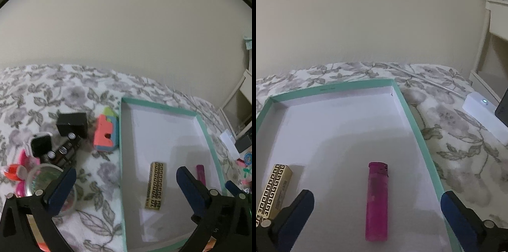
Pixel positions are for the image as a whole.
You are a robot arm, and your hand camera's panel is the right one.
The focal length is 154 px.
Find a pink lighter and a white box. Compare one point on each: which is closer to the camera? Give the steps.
Pink lighter: pixel (377, 202), depth: about 13.7 cm
White box: pixel (488, 117), depth: about 21.5 cm
Compare the depths: 13.7 < 21.5
Closer: pink lighter
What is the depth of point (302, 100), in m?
0.247
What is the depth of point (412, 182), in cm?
16.0
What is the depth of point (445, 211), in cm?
9.5
